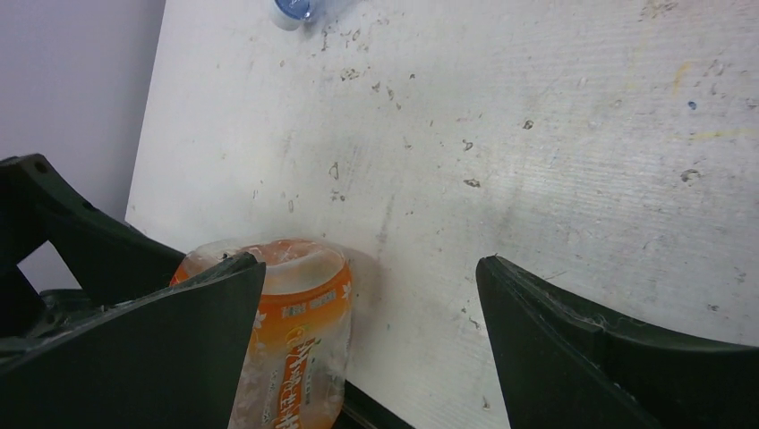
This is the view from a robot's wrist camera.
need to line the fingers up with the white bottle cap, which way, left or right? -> left
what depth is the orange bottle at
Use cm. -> 22.4
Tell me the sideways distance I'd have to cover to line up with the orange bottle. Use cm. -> 4.8 left
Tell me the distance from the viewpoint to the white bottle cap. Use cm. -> 33.1
